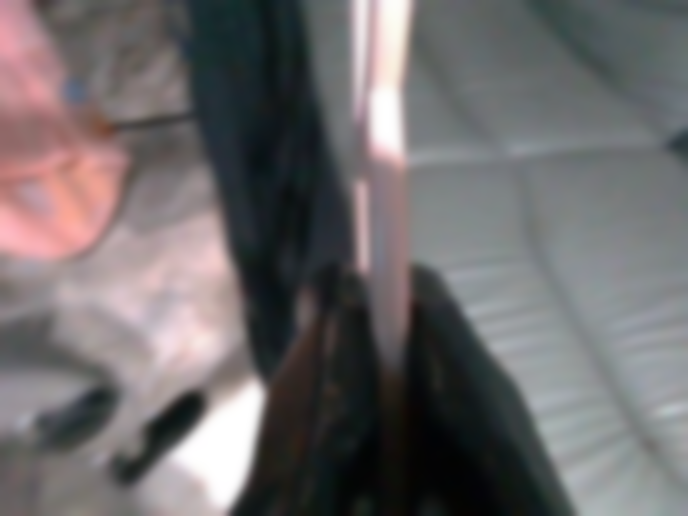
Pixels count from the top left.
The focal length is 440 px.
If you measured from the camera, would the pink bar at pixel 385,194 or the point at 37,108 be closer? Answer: pink bar at pixel 385,194
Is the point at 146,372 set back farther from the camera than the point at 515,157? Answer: Yes.
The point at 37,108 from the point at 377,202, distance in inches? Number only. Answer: 37.4
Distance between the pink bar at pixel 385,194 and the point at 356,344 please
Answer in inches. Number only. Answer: 1.0
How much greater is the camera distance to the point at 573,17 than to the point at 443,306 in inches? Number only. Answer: 30.6
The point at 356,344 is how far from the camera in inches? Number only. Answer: 2.6
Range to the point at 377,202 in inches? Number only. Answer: 2.8
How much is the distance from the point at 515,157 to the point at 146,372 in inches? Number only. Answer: 30.5
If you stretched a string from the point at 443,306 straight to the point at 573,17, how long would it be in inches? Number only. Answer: 40.0
